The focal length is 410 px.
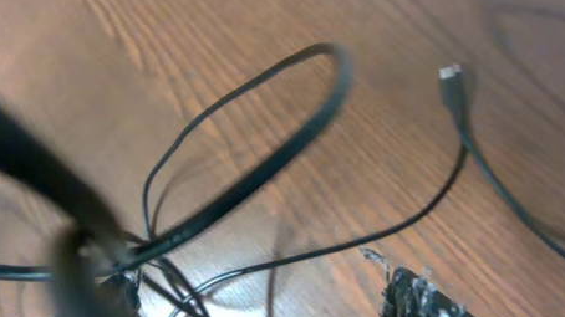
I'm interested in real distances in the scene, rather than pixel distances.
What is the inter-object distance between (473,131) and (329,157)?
0.110m

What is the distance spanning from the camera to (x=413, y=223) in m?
0.309

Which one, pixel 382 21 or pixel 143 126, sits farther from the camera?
pixel 143 126

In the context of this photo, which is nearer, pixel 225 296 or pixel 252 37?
pixel 225 296

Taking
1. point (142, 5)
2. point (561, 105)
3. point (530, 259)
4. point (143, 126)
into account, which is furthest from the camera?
point (142, 5)

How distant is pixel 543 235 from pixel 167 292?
11.28 inches

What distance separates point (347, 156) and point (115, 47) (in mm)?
277

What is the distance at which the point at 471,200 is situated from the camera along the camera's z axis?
30.5 centimetres

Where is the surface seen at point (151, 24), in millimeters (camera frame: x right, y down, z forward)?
(-141, -144, 423)

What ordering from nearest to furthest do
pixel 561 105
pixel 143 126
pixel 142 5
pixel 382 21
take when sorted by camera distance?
pixel 561 105 < pixel 382 21 < pixel 143 126 < pixel 142 5

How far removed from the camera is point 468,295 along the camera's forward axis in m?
0.288

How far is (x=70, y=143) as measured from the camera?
1.318 ft

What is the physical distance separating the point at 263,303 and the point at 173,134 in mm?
174

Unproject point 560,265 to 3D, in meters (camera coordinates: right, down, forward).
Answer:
(0.185, 0.072, 0.282)

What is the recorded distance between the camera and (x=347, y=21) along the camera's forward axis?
370mm

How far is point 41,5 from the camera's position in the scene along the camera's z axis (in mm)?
472

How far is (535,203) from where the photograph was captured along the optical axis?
0.296m

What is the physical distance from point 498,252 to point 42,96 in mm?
459

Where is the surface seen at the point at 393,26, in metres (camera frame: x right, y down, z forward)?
(0.095, -0.114, 0.359)

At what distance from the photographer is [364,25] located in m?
0.366

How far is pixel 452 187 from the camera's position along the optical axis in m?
0.311

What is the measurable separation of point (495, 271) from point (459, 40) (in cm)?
18.3
